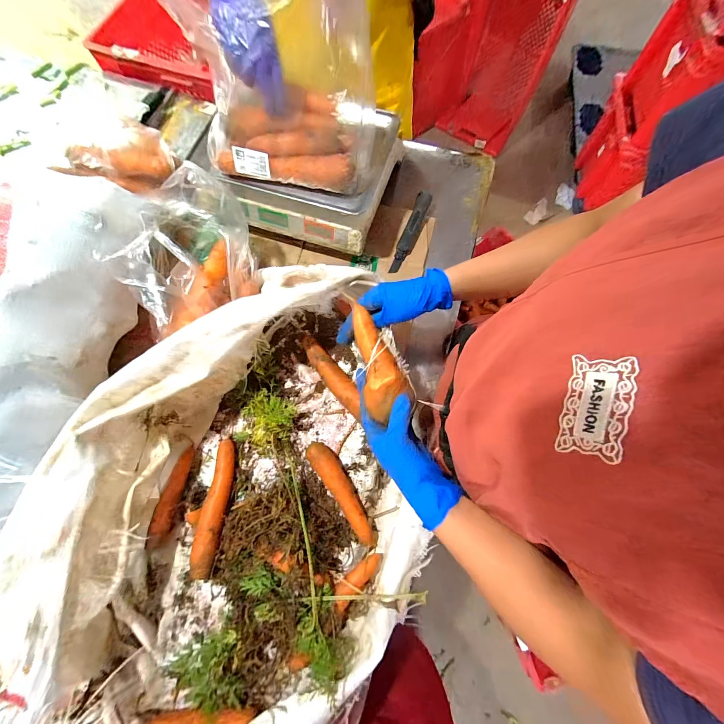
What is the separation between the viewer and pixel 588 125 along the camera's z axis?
1.467 metres

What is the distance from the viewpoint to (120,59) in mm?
765

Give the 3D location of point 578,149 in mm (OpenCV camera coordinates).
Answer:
(1066, -1046, 1496)

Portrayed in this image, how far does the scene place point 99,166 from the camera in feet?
1.797

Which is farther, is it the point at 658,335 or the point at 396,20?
the point at 396,20

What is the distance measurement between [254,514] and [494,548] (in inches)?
12.35

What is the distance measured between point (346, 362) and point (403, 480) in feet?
0.840

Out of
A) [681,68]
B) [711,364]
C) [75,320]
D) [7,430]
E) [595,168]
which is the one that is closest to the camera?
[711,364]

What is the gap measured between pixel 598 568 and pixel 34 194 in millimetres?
751

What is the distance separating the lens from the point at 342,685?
37.5 centimetres

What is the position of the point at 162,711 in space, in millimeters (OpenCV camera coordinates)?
(-271, 475, 413)

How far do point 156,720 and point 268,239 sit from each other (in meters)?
0.762

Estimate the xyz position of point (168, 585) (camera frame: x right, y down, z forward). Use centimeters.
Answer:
(-28.3, 32.7, 44.5)

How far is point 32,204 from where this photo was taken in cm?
43.1

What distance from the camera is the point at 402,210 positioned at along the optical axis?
637 mm

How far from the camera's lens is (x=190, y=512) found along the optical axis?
0.464 meters

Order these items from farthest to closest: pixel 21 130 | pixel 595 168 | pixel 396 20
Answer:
pixel 595 168 > pixel 21 130 > pixel 396 20

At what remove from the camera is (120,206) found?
1.614 feet

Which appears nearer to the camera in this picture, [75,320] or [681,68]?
[75,320]

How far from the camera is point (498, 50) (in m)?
1.369

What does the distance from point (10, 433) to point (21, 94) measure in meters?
0.927

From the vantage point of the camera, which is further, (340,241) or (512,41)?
(512,41)

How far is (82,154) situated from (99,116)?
0.892 ft
